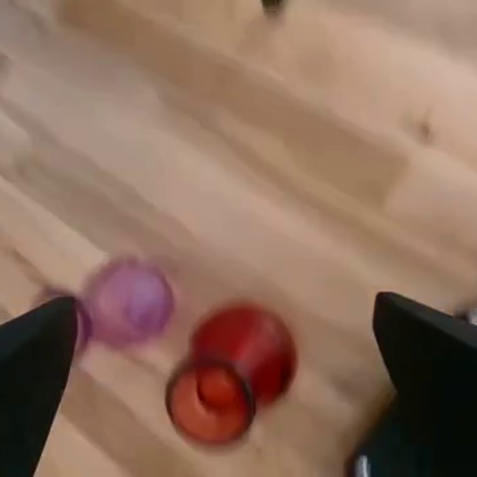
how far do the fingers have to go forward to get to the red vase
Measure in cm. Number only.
8.4
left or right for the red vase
right
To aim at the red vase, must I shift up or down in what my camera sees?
down
